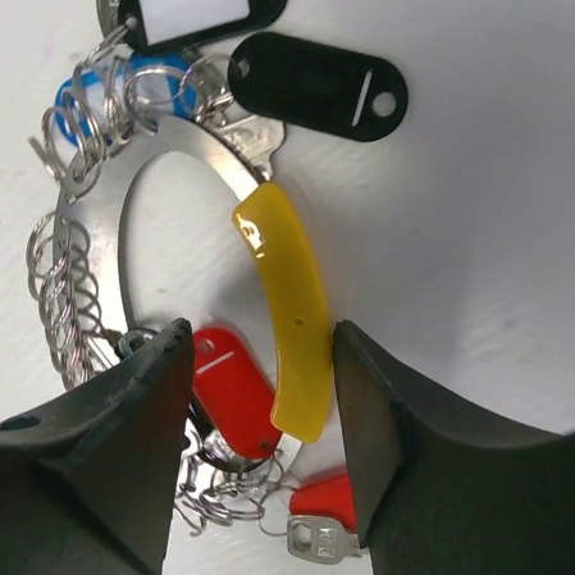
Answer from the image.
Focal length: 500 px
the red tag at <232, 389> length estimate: 5cm
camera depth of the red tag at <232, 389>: 16cm
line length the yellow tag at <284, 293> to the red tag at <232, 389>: 4cm
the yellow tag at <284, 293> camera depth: 14cm
